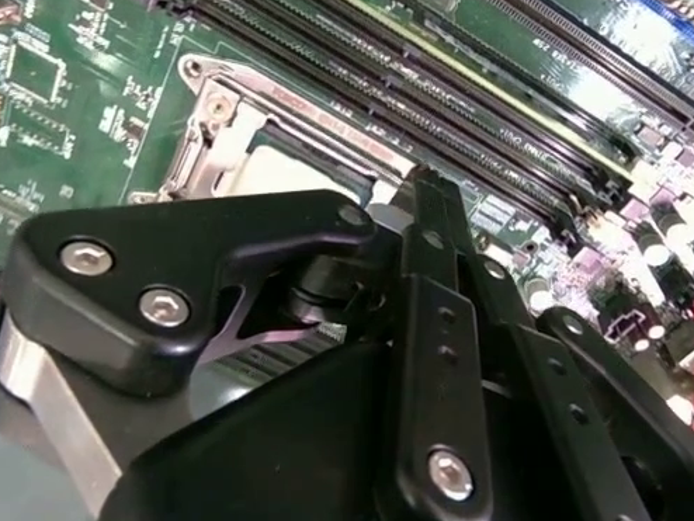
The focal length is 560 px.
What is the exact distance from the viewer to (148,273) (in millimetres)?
79

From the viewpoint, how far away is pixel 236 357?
23.8 cm

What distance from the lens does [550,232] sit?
0.585 ft

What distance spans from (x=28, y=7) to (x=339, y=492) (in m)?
0.18

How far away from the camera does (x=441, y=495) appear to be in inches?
2.41

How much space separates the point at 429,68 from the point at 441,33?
0.034 feet

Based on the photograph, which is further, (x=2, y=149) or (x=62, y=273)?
(x=2, y=149)

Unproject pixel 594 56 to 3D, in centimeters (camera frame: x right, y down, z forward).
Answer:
(6.9, -5.7, 14.8)

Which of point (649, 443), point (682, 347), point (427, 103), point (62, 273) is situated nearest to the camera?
point (62, 273)

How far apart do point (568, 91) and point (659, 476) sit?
0.11 m

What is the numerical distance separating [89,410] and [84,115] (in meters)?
0.15

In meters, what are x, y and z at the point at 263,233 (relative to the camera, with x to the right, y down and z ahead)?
(-0.015, -0.005, 0.098)

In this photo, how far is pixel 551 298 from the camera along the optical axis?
193mm

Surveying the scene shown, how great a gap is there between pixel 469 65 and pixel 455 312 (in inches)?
3.68

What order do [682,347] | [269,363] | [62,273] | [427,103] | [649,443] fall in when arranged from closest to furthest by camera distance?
1. [62,273]
2. [649,443]
3. [427,103]
4. [682,347]
5. [269,363]

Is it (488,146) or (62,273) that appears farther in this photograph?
(488,146)

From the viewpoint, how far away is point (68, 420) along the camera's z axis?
0.07 metres

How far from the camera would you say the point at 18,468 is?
0.610 feet

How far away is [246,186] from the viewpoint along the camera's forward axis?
184mm

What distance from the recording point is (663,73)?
15.3cm

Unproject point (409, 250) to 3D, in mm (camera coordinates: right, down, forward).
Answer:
(13, -2, 112)

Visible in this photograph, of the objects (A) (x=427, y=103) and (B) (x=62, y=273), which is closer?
(B) (x=62, y=273)
